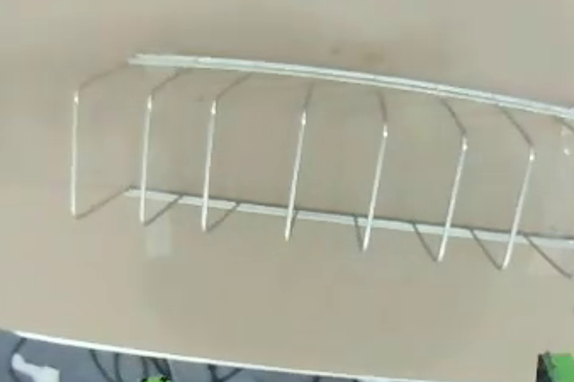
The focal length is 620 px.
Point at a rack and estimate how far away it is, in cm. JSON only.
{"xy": [500, 133], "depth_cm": 38.1}
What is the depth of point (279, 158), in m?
0.38
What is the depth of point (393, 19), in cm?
35.6
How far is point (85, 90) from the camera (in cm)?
36.1
